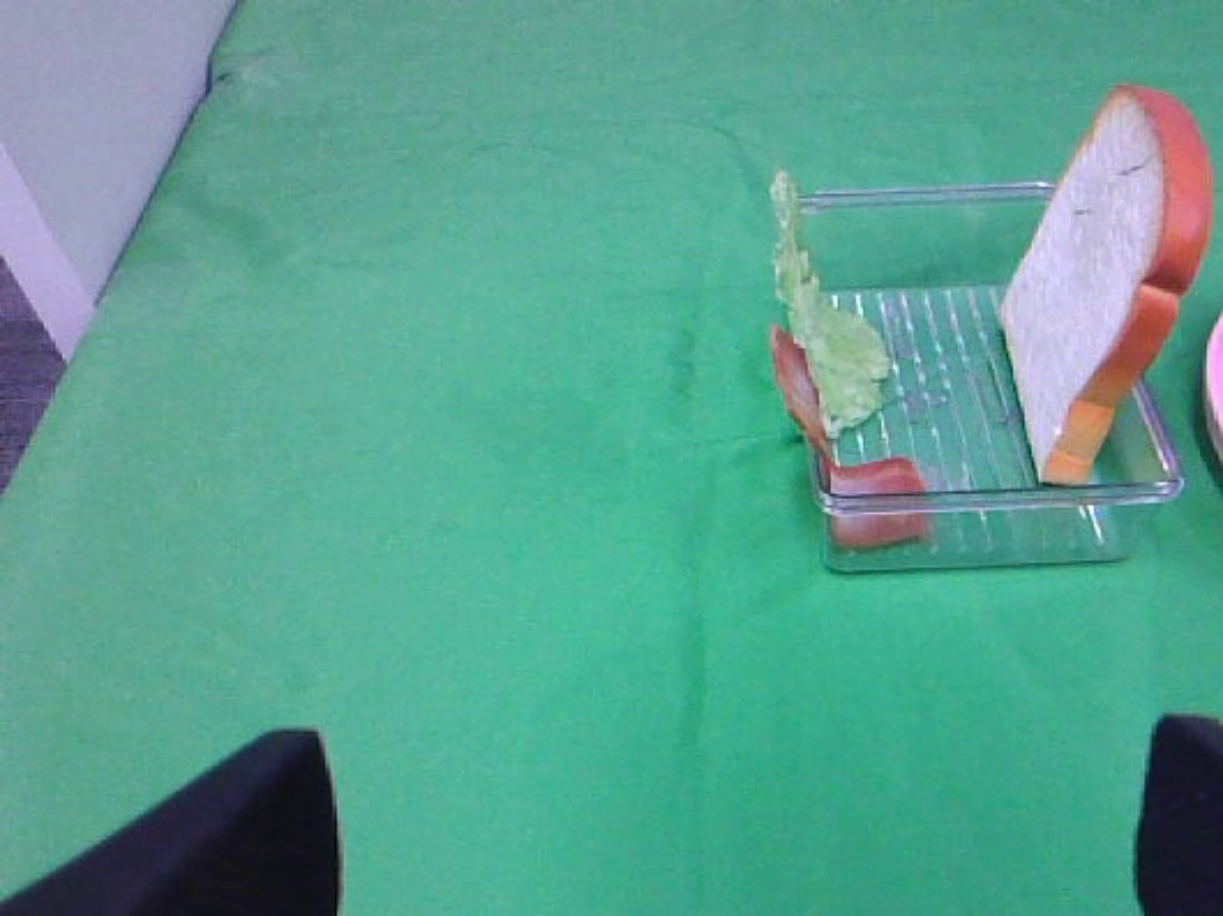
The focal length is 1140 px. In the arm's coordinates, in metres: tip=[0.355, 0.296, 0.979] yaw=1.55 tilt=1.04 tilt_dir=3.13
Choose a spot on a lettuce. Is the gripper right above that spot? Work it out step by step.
Lettuce: at (829, 347)
Going straight down, the gripper lands: below the image
Error right in the image ≈ 0.047 m
Error up in the image ≈ 0.324 m
Image right, in the arm's axes = (cos(yaw), sin(yaw)) = (cos(1.55), sin(1.55)) = (0.021, 1.000)
Image up, in the arm's axes = (-sin(yaw), cos(yaw)) = (-1.000, 0.021)
Move = error right × image right + error up × image up = 0.047 × (0.021, 1.000) + 0.324 × (-1.000, 0.021) = (-0.323, 0.054) m
Target = tip + move = (0.355, 0.296) + (-0.323, 0.054) = (0.032, 0.350) m
Length of the move = √((-0.323)² + 0.054²) = 0.327 m
Lined up (within 0.02 m)? 0.327 ≥ 0.02, so no
